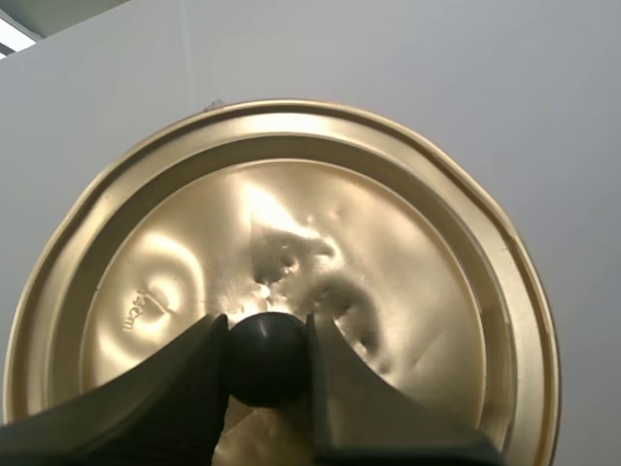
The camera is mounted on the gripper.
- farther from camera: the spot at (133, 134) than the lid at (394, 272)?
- Yep
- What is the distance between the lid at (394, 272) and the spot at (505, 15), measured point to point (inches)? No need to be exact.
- approx 14 in
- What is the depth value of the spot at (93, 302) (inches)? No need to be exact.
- It's 6 in away.
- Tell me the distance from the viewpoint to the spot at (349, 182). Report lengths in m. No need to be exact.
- 0.15 m.
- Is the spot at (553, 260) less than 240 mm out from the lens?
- Nope
